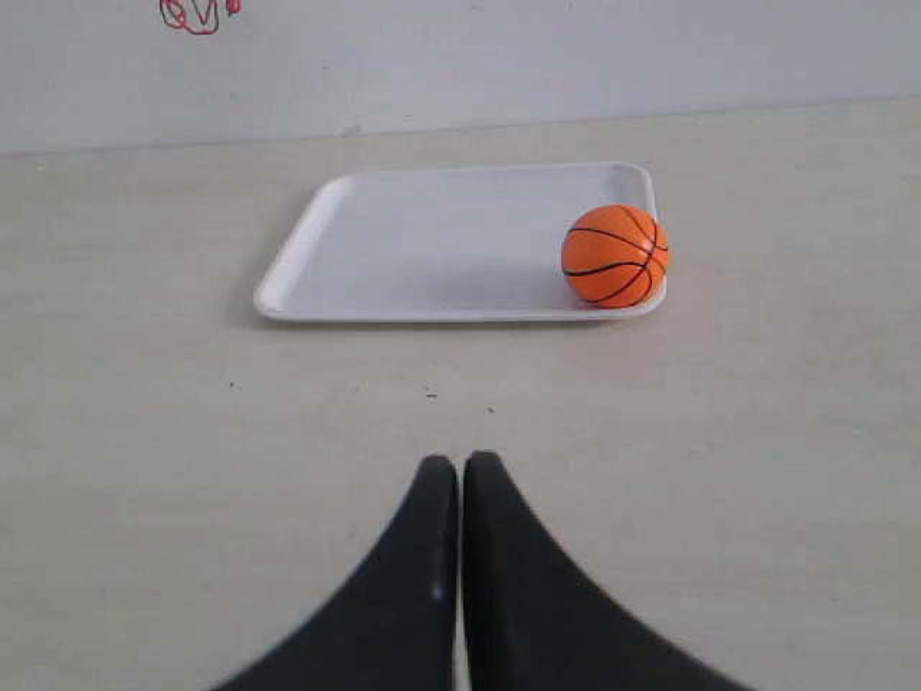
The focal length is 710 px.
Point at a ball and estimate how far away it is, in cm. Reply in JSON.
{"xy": [615, 255], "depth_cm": 38.2}
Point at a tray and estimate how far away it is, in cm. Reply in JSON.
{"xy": [433, 245], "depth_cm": 50.3}
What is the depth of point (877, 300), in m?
0.400
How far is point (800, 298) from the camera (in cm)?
40.9
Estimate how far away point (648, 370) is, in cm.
37.8
